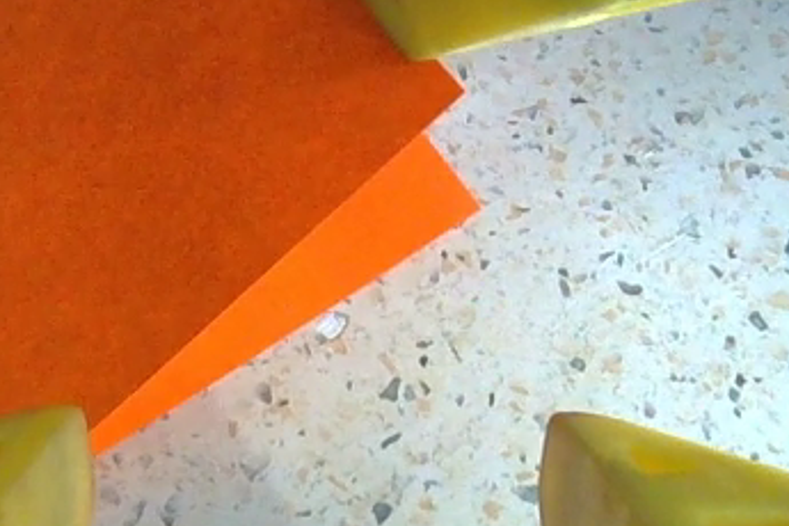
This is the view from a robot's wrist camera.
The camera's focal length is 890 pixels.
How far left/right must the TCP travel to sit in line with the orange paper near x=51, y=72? Left: 35 mm
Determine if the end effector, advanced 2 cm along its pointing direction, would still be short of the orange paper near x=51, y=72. Yes
